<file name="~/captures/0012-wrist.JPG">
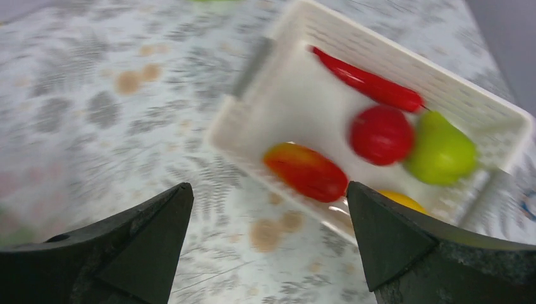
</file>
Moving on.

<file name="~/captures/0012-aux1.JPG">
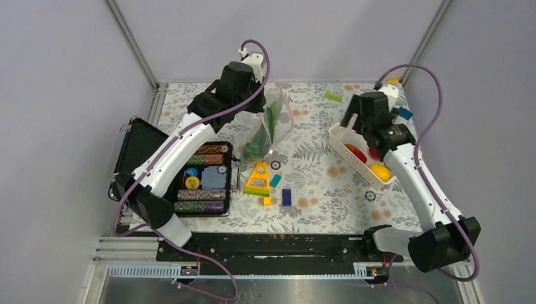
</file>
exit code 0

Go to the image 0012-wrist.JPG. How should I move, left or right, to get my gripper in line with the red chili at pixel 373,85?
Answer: right
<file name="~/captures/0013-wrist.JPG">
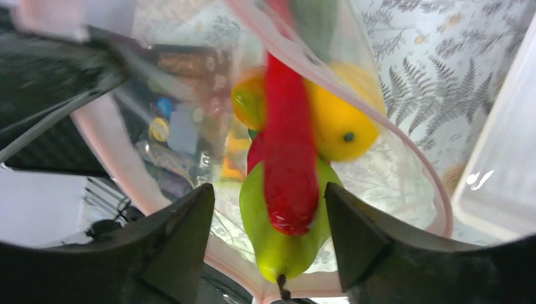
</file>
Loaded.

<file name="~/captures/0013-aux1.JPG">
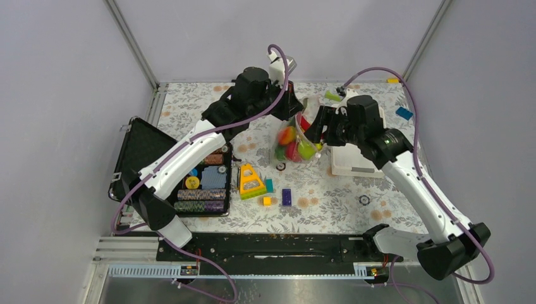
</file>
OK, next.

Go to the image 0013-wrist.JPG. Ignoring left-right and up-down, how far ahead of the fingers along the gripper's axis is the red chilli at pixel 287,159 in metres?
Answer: 0.006
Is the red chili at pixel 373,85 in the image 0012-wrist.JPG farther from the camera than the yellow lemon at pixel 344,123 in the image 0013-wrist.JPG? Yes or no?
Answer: Yes.
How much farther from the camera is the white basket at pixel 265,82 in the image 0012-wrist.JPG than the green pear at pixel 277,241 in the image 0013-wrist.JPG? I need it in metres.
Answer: 0.244
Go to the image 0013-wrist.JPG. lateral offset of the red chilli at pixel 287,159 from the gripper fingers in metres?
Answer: right: 0.010
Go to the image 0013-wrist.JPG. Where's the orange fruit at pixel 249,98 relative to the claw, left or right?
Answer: left
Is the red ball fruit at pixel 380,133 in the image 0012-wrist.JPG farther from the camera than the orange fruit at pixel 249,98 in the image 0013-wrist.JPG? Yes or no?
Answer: Yes.
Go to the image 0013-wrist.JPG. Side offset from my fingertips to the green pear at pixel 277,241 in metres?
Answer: right: 0.004
